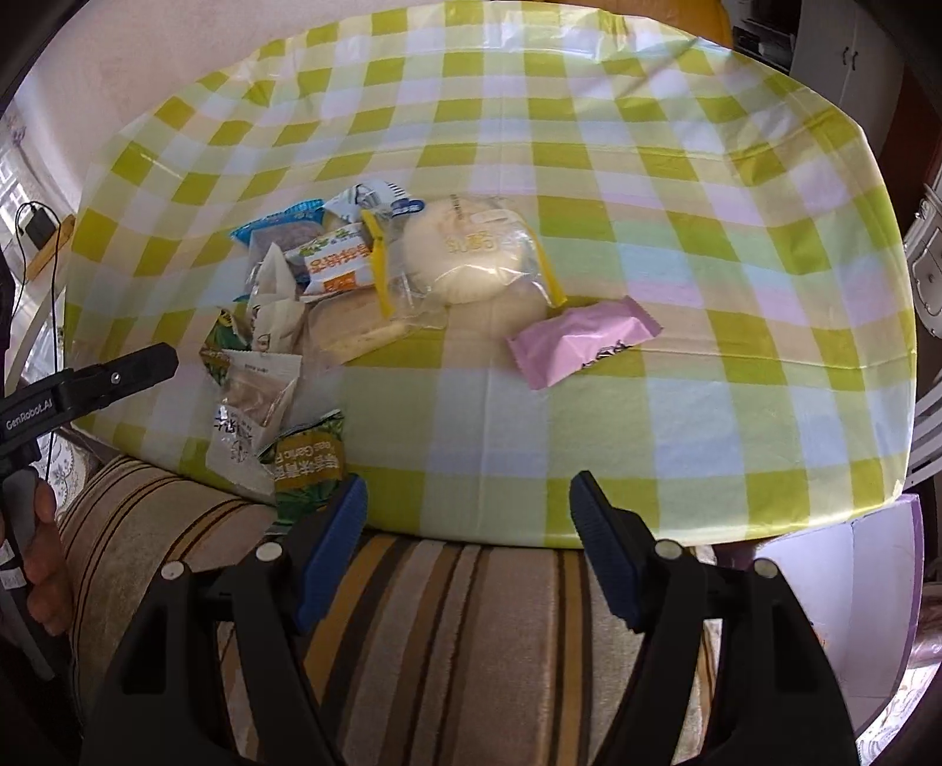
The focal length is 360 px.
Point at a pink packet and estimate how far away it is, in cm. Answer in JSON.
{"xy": [583, 348], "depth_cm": 17.6}
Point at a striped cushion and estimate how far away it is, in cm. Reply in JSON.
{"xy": [471, 619], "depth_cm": 11.3}
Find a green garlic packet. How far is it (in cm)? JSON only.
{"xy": [307, 466], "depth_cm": 15.5}
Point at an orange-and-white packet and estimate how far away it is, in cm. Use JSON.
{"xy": [342, 266], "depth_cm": 19.4}
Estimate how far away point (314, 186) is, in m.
0.310
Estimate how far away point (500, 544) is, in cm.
15.6
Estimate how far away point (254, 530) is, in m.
0.142
